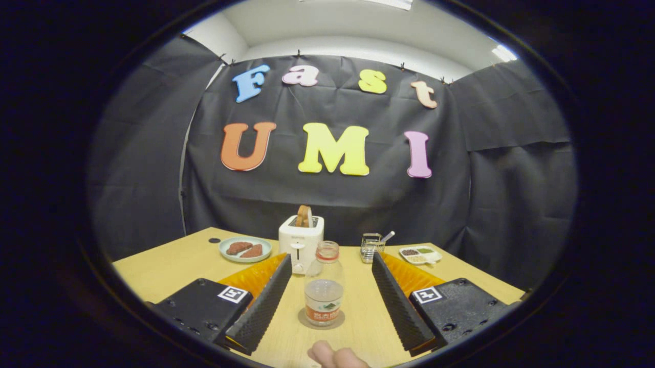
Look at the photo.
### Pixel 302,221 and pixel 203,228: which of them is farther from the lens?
pixel 203,228

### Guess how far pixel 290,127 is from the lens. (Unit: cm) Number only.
80.2

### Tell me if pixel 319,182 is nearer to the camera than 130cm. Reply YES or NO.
YES

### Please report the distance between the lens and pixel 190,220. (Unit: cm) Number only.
70.9

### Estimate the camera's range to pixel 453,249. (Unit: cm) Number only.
82.9

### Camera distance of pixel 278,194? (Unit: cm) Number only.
76.5

